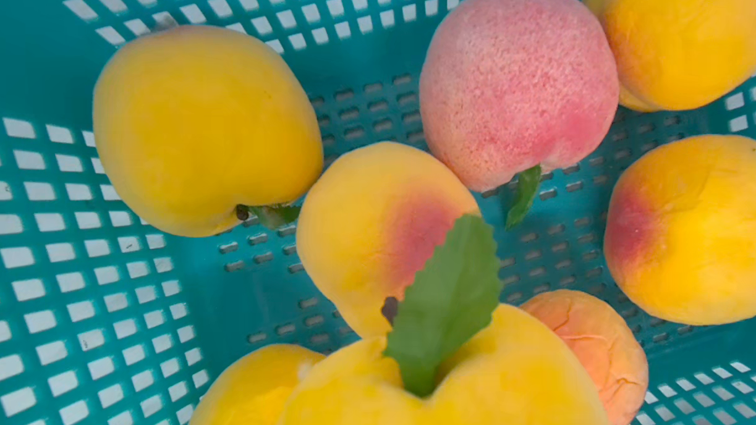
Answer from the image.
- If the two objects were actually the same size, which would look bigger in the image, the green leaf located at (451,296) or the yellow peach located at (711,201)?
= the green leaf
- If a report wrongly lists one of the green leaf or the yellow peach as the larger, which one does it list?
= the green leaf
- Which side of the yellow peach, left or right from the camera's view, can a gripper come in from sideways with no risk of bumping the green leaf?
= right
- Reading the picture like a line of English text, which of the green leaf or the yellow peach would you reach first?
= the green leaf
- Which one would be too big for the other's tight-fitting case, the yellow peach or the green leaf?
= the yellow peach
